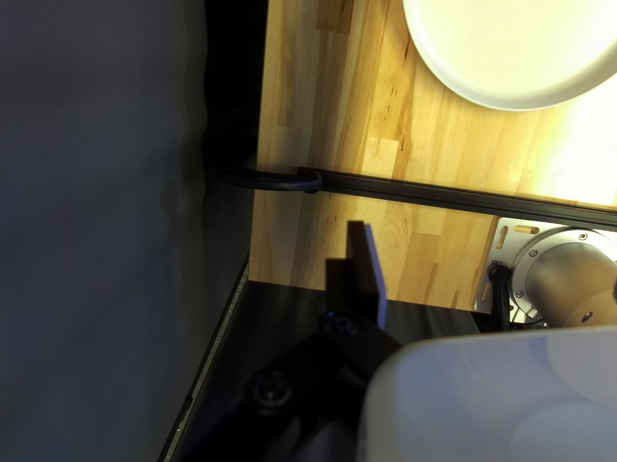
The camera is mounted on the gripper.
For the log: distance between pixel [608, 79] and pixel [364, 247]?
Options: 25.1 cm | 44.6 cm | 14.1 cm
44.6 cm
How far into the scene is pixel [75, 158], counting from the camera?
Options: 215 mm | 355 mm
355 mm
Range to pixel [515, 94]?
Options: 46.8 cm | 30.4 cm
46.8 cm
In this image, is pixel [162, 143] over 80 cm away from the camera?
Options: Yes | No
No
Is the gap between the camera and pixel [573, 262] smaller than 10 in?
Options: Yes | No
No
